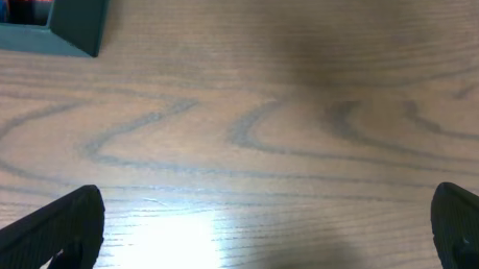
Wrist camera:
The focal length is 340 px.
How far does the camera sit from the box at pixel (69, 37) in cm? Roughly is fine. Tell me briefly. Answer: Estimated at 28 cm.
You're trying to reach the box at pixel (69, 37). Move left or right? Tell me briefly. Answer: Left, no doubt.
